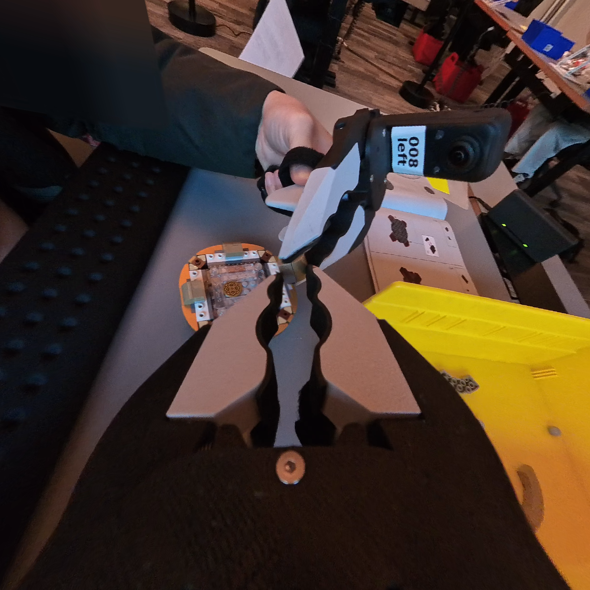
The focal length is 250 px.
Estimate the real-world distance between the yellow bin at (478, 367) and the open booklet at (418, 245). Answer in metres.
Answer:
~0.185 m
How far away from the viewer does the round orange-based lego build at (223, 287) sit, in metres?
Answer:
~0.215 m
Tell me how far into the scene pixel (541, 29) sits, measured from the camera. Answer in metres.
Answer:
~1.725 m
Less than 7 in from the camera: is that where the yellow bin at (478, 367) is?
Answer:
No
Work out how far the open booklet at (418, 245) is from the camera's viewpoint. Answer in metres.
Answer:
~0.381 m
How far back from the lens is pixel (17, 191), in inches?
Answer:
~10.3 in
